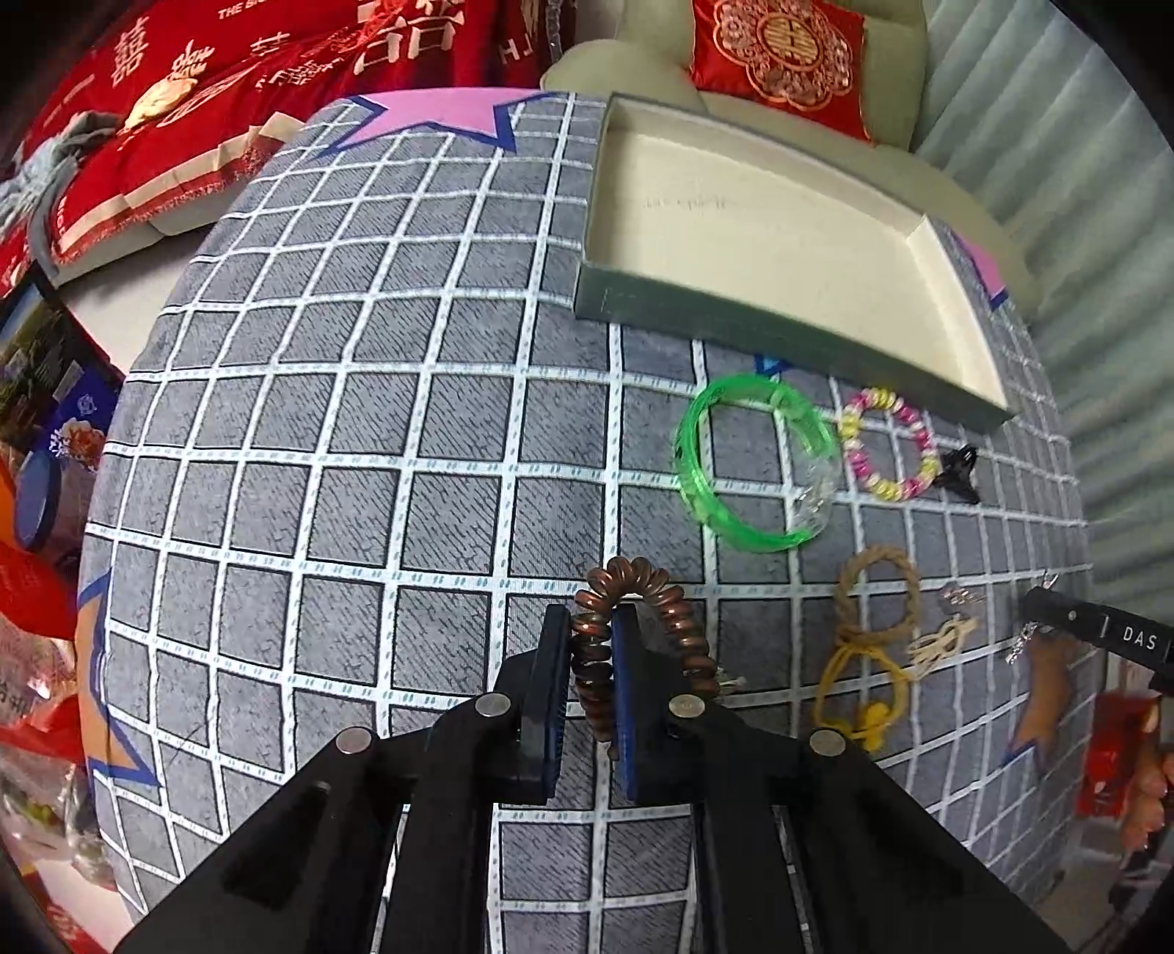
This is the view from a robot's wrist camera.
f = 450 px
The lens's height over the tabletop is 0.160 metres.
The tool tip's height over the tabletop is 0.027 metres.
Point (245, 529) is 0.000 metres above the tabletop.
